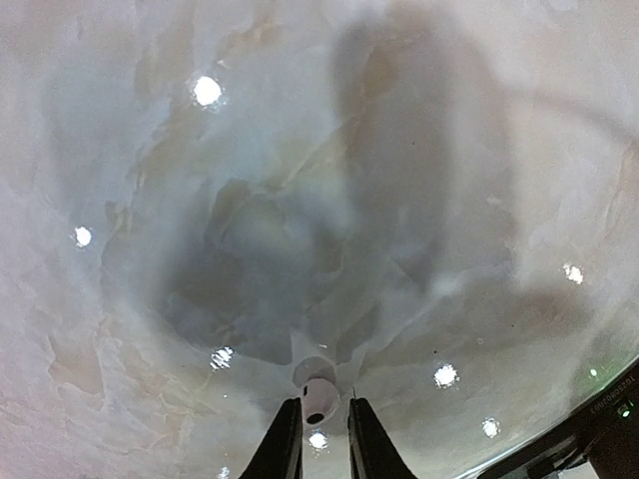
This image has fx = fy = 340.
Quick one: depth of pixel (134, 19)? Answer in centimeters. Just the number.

6.3

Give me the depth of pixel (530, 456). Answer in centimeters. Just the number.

14.6

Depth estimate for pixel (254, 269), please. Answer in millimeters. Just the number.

93

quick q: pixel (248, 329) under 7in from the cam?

Yep

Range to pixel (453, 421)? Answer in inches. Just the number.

5.1

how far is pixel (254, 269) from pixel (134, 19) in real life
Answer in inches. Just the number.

2.9

